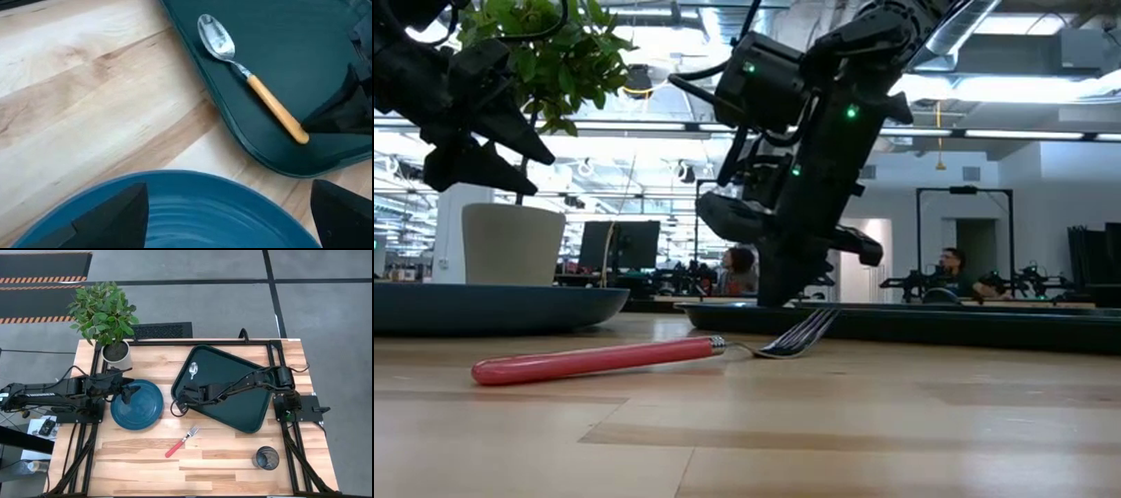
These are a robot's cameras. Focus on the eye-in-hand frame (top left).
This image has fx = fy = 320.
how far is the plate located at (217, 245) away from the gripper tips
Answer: 157 millimetres
